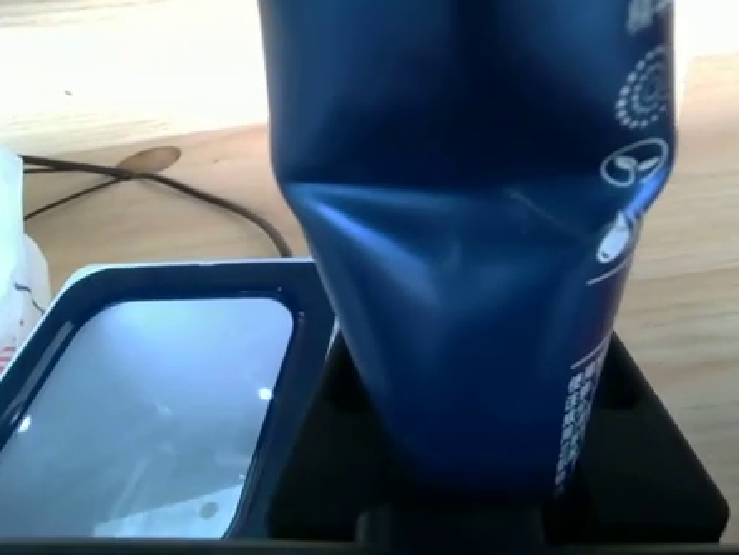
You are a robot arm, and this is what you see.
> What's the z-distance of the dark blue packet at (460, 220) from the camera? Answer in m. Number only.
0.049
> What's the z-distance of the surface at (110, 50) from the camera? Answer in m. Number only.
0.380
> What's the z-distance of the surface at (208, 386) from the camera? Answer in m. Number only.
0.138
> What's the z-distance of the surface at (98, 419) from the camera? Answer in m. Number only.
0.139
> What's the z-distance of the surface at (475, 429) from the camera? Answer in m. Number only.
0.061
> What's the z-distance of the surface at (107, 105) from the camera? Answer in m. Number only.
0.405
